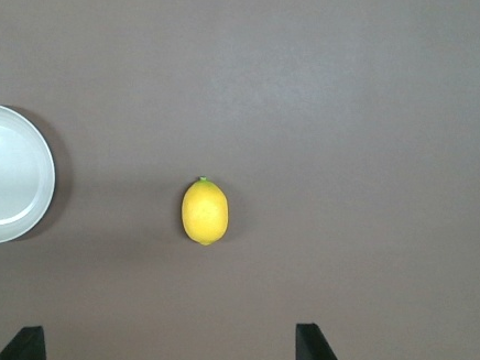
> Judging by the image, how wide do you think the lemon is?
6.0cm
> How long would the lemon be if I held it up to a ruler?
9.0cm
